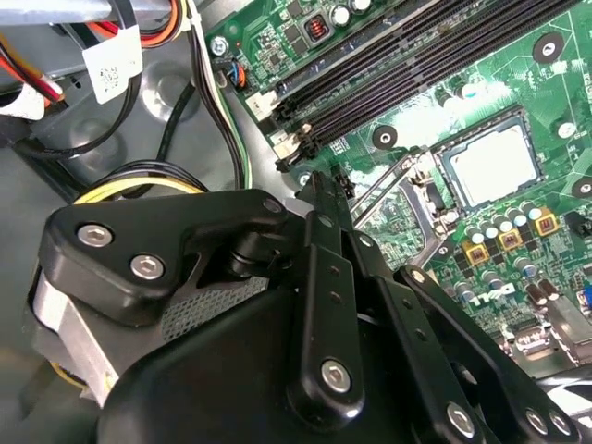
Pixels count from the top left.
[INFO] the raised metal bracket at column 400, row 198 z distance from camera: 19.1 cm.
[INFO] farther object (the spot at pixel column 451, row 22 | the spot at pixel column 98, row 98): The spot at pixel column 451, row 22.
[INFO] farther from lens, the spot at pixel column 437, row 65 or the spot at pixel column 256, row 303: The spot at pixel column 437, row 65.
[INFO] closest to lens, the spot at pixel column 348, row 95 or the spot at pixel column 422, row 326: The spot at pixel column 422, row 326.
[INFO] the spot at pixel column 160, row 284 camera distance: 7.0 cm.
